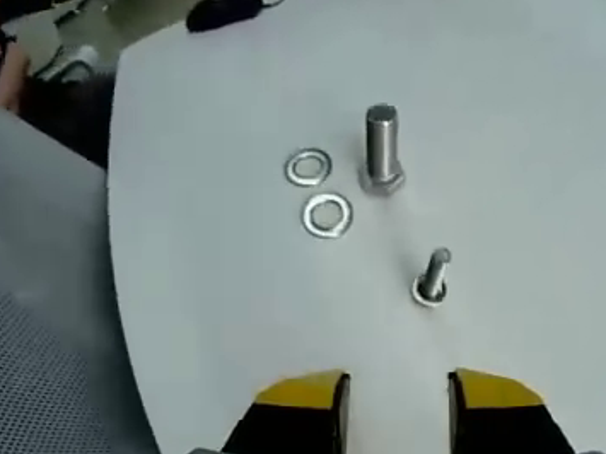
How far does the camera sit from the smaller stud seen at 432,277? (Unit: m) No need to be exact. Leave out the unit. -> 0.18
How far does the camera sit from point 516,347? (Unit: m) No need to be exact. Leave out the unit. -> 0.18
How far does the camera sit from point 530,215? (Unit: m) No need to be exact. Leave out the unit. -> 0.22
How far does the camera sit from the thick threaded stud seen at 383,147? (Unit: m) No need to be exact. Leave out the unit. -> 0.22
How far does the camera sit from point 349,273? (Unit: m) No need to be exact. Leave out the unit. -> 0.23
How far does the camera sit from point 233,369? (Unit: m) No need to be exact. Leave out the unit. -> 0.21
